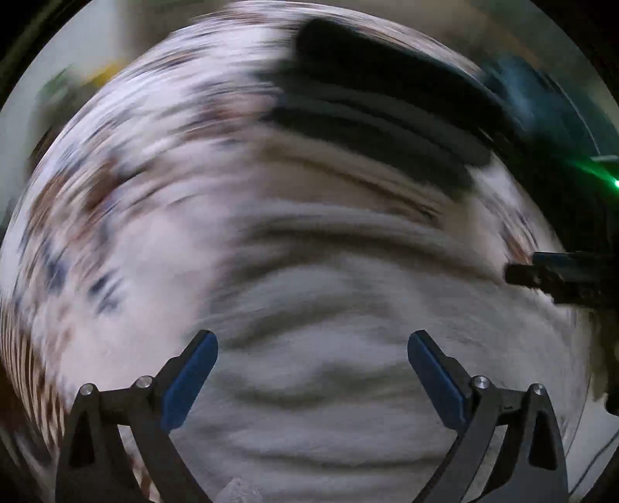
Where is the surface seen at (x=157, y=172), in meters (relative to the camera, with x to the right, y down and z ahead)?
(-0.215, -0.127, 0.265)

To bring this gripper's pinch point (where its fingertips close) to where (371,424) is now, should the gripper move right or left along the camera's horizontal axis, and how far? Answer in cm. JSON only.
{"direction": "right", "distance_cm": 6.4}

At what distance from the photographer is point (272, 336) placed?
0.216 metres

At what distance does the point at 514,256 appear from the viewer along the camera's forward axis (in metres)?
0.327

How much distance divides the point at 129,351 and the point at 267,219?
0.222 metres

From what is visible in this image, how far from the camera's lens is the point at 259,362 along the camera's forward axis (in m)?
0.214

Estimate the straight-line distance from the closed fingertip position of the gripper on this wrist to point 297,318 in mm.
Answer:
95

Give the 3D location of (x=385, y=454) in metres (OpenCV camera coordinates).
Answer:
(0.084, 0.216, 0.192)

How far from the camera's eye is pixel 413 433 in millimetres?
203

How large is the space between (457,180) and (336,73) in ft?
0.754

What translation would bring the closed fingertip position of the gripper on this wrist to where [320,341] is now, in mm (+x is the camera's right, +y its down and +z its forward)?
(10, 40, 85)

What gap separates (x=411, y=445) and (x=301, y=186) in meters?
0.348

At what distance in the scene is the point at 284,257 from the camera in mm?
248

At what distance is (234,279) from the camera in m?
0.236

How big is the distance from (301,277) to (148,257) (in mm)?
181

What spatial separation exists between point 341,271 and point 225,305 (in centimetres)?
12.3

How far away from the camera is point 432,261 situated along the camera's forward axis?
0.895 feet

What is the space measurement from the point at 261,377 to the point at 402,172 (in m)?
0.309

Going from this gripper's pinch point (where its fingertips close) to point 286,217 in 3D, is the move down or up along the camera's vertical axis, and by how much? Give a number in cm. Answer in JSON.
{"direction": "up", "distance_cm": 8.6}

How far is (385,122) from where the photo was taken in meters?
0.252

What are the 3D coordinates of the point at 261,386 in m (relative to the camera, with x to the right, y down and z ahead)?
(-0.047, 0.118, 0.200)

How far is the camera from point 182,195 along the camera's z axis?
259 millimetres
